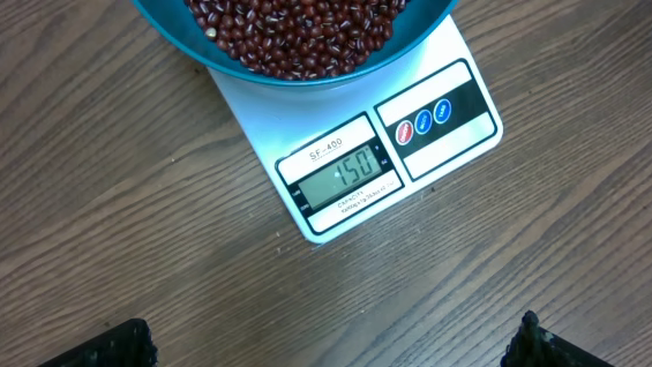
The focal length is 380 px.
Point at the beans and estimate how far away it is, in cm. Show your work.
Position in the image: (302, 23)
Edge pixels: (208, 40), (389, 40)
Apparent span = 389 - 208 = 181 px
Real span ~ 10.0 cm
Depth = focal length * real span / apparent span = 380 * 10.0 / 181 = 21.0 cm
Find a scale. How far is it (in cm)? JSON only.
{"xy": [452, 80], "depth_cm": 24.1}
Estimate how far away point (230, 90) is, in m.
0.232
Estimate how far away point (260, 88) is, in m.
0.233
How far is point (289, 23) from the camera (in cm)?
20.0
